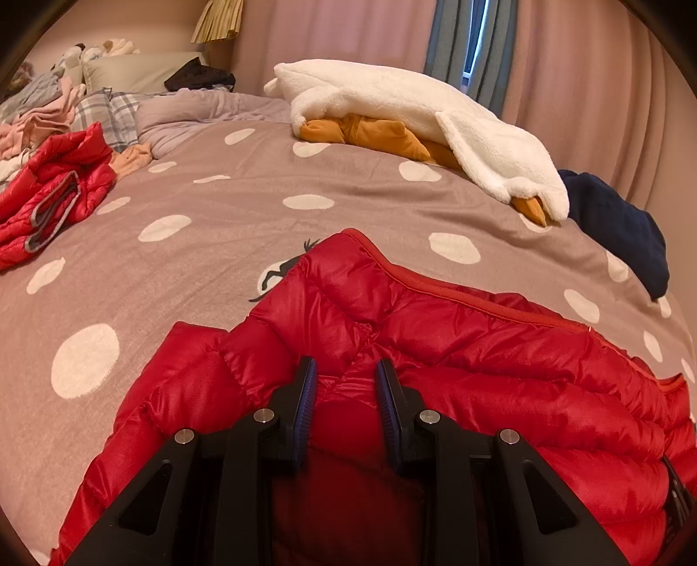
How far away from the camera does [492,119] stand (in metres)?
0.38

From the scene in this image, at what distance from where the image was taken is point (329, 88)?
0.39 m

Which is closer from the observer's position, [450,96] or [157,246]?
[157,246]

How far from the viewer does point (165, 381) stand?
0.09 metres

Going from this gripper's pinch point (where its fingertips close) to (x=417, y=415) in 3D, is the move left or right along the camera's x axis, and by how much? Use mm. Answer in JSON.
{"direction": "right", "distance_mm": 22}

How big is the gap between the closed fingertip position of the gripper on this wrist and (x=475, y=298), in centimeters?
7.9

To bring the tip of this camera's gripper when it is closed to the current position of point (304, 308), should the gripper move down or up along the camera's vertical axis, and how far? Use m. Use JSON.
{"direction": "up", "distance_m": 0.030}

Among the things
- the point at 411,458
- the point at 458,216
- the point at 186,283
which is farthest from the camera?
the point at 458,216

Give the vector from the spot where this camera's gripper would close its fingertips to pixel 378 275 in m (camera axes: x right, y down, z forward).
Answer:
(0.017, -0.047, 0.009)

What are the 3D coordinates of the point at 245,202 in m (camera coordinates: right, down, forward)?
(-0.134, -0.129, 0.323)

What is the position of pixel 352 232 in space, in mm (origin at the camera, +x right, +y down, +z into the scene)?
(3, -39, 154)

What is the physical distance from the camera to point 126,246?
223 mm

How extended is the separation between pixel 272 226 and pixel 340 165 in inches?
7.67

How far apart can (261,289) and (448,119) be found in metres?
0.43

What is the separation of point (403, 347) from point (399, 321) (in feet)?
0.04

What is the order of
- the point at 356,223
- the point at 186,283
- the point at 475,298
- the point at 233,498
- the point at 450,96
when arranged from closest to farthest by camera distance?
the point at 233,498 → the point at 475,298 → the point at 186,283 → the point at 356,223 → the point at 450,96

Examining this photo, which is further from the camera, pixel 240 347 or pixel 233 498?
pixel 240 347

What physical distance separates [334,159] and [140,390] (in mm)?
423

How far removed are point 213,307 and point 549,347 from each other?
21.6cm

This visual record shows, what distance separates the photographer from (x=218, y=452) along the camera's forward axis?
0.06 metres

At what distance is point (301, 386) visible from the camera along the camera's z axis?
0.09 metres

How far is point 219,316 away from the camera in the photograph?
0.17m

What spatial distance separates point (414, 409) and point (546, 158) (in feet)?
1.61

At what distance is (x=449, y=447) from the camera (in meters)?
0.06

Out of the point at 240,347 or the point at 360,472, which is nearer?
the point at 360,472

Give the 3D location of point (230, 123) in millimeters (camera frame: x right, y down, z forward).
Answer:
(-293, -443, 525)

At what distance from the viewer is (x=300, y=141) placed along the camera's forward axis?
0.44 meters
